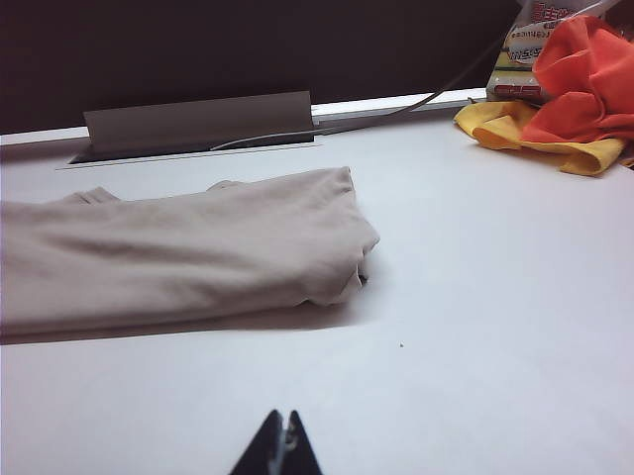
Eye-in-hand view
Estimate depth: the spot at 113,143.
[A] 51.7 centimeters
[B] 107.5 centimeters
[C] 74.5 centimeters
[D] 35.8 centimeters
C
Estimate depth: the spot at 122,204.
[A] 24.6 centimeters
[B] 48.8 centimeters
B
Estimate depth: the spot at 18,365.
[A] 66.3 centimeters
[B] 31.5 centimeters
B
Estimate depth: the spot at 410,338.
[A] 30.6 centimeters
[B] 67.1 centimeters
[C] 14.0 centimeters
A
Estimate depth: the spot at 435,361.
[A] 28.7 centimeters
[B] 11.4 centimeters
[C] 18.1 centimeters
A
